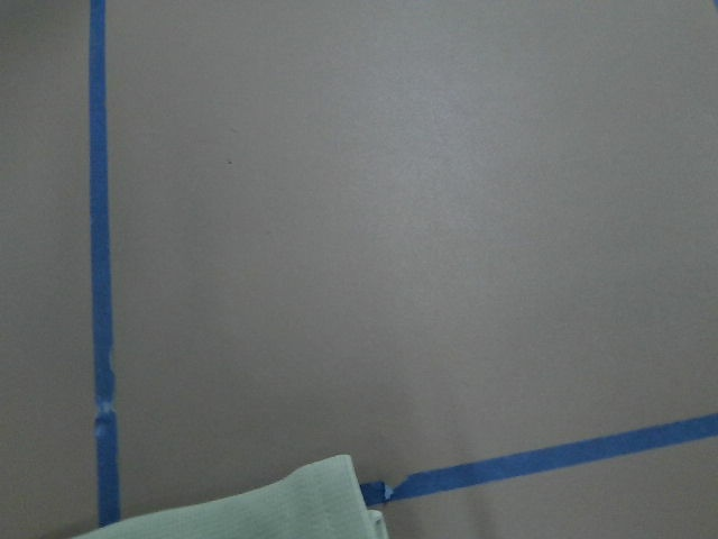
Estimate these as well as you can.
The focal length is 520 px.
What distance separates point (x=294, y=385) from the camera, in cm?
I'd estimate 25.8 cm.
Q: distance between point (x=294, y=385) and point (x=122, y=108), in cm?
About 19.7 cm.
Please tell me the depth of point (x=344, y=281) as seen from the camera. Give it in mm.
Roughly 276 mm.
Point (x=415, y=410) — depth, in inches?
Close to 10.0 in.
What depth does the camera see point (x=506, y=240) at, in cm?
28.4 cm or so.
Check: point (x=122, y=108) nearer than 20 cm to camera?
No.
